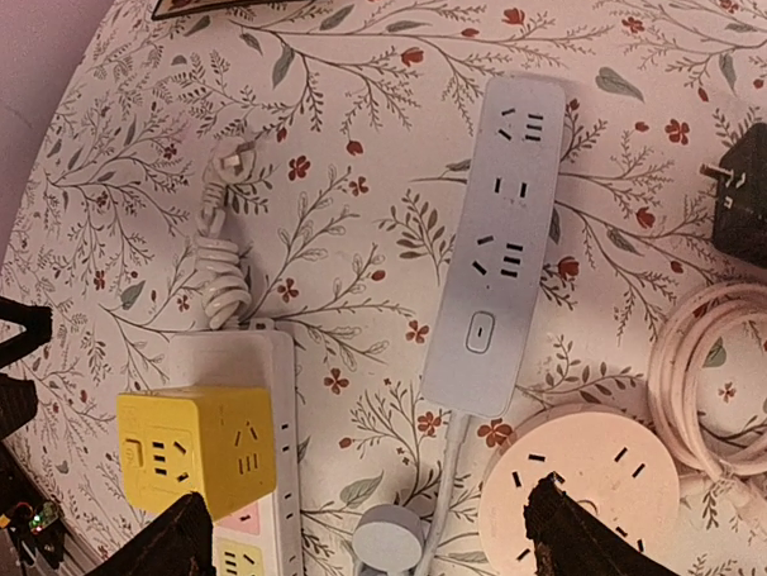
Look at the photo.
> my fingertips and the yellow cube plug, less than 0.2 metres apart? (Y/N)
Y
